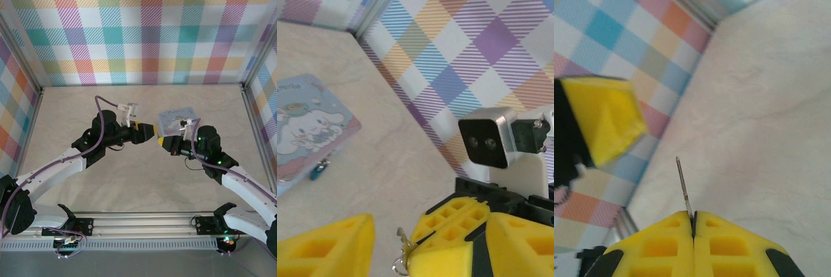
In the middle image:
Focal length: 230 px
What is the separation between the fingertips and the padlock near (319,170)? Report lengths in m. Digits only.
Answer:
0.305
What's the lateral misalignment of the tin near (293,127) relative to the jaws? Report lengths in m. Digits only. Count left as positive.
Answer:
0.184
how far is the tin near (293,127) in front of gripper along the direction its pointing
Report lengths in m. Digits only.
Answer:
0.214
